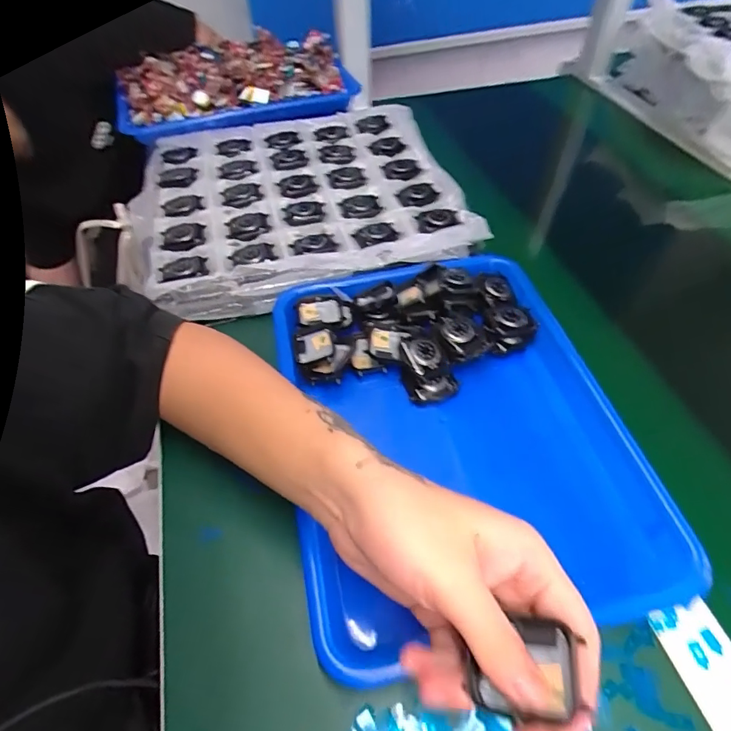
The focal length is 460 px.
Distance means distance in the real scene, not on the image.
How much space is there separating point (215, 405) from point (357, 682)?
186 mm

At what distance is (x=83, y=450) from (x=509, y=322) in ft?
1.157

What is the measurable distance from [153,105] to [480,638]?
72.9 cm

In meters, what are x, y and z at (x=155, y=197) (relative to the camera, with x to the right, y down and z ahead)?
(-0.244, -0.196, 0.535)

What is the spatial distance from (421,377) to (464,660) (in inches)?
8.61

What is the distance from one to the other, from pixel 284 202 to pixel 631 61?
2.111ft

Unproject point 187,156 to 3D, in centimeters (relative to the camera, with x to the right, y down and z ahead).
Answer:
(-22.8, -26.9, 59.3)

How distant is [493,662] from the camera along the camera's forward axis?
18.7 centimetres

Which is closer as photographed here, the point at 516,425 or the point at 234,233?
the point at 516,425

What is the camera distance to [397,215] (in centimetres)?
51.0

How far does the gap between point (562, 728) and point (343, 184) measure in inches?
20.38

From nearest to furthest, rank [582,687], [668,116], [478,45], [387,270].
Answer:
1. [582,687]
2. [387,270]
3. [668,116]
4. [478,45]

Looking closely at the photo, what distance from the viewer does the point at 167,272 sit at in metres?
0.449

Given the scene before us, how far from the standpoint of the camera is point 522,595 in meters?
0.206

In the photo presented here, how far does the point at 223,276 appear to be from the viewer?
447 millimetres

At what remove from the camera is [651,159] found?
0.672 meters

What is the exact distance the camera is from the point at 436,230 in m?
0.477

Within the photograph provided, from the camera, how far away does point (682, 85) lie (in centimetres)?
65.5

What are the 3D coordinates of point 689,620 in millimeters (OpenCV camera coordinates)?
(205, 161, 292)

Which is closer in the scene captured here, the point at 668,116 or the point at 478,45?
the point at 668,116

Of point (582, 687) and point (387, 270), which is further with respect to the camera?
point (387, 270)

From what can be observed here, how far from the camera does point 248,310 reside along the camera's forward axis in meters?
0.466

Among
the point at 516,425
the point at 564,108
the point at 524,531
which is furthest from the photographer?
the point at 564,108
